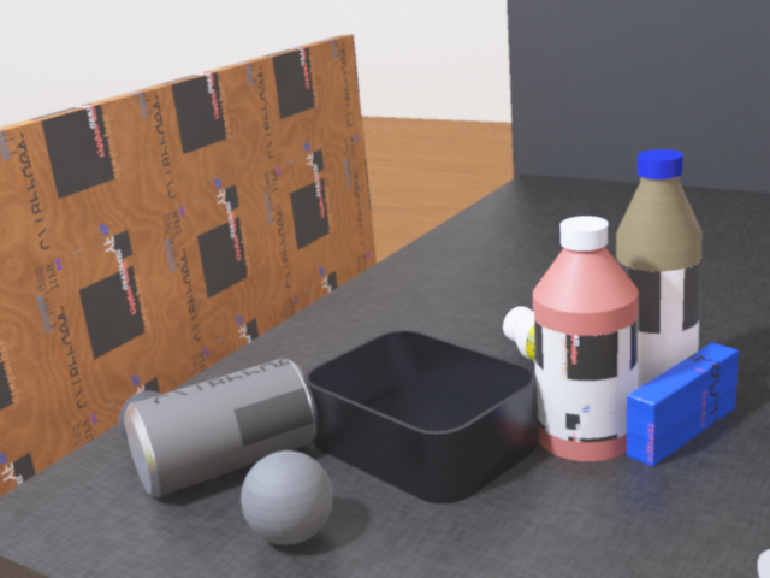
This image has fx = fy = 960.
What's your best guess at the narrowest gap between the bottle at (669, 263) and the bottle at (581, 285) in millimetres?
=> ~18 mm
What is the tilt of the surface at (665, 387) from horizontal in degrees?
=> ~1 deg
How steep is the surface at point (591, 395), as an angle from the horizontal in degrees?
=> ~90 deg
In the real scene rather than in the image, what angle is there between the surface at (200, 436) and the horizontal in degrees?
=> ~66 deg
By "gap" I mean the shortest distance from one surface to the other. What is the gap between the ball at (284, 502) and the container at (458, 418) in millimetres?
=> ~50 mm
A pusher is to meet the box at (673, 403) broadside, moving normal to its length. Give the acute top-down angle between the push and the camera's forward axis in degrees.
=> ~41 deg
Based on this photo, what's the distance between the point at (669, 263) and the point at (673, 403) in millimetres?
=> ~97 mm
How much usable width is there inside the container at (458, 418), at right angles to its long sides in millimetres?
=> ~107 mm
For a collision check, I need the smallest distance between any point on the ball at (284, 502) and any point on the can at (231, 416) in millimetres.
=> ~43 mm
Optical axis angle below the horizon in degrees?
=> ~22 deg
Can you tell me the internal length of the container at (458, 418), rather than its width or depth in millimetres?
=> ~142 mm
